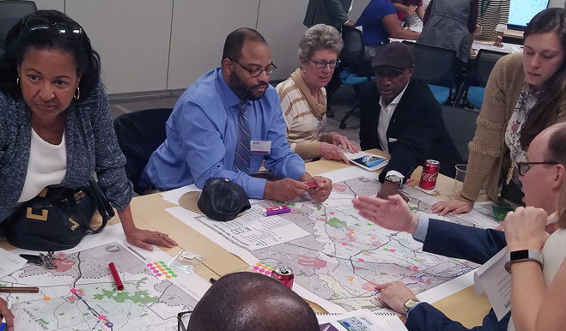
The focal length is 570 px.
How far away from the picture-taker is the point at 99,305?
5.10 ft

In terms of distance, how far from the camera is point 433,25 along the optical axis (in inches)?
262

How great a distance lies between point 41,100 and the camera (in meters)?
1.70

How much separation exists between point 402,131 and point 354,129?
3.33 metres

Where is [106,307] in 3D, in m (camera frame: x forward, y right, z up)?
(1.55, -0.50, -0.40)

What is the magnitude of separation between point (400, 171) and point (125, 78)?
13.4ft

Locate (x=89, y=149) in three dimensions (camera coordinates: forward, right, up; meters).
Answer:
(1.92, -0.67, 0.06)

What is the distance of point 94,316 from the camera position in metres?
1.50

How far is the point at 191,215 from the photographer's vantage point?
2219 millimetres

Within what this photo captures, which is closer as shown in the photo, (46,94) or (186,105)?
(46,94)

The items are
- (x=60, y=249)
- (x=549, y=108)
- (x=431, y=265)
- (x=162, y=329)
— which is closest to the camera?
(x=162, y=329)

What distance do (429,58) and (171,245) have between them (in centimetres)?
443

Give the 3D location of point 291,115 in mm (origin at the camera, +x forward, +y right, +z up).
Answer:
(3394, 47, 297)

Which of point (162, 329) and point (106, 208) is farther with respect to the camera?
point (106, 208)

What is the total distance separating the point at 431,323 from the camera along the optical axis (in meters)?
1.65

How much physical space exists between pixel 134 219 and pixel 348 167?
1.27 meters

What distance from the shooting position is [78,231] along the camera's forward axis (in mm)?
1839

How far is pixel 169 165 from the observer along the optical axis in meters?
2.74

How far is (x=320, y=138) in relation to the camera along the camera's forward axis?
3.52 m

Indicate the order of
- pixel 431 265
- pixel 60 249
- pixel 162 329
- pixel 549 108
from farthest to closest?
pixel 549 108, pixel 431 265, pixel 60 249, pixel 162 329

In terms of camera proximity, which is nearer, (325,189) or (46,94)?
(46,94)

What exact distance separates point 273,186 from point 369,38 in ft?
15.8

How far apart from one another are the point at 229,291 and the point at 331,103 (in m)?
6.65
